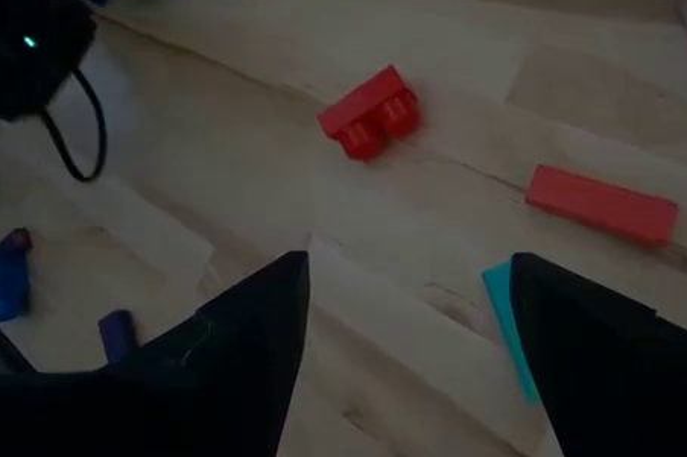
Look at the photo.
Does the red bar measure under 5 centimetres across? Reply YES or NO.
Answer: YES
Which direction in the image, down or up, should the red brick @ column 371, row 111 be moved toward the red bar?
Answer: down
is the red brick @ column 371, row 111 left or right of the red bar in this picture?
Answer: left
